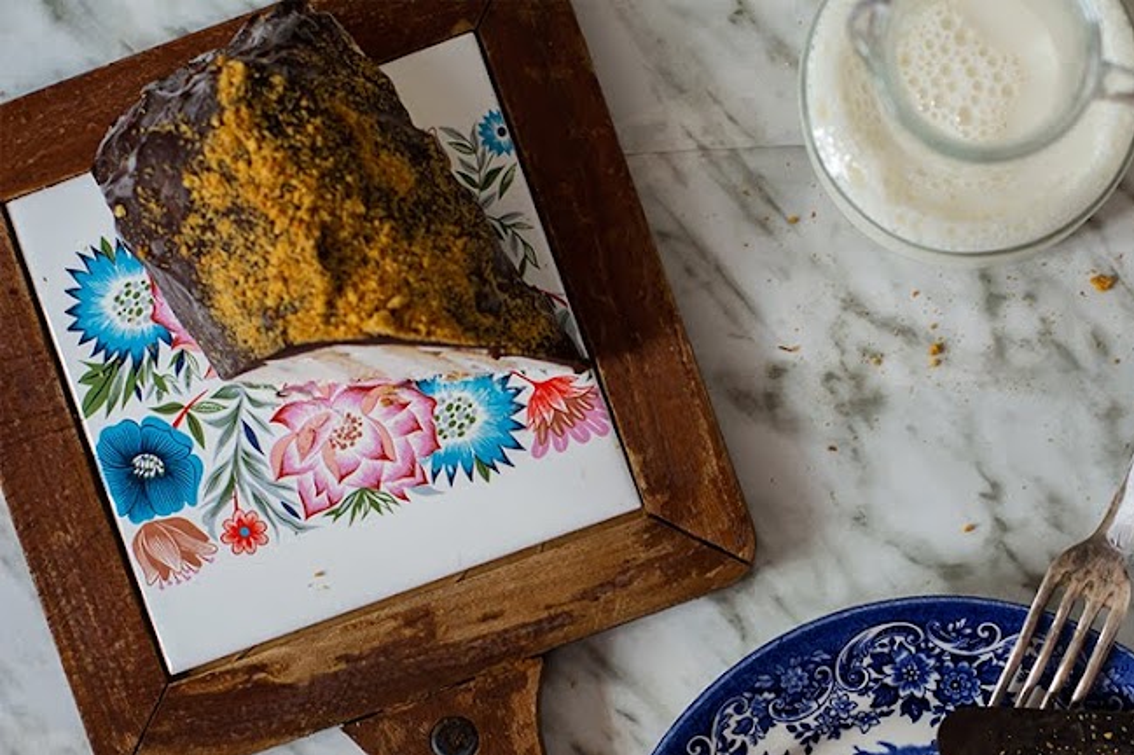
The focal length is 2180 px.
The distance of the fork at <1094, 556> from point <502, 481> is about 7in.
Seen from the camera, the fork at <1094, 556> lies at a depth of 26in.
Between point <753, 9> and the fork tine at <1024, 637>, the distance is 8in.
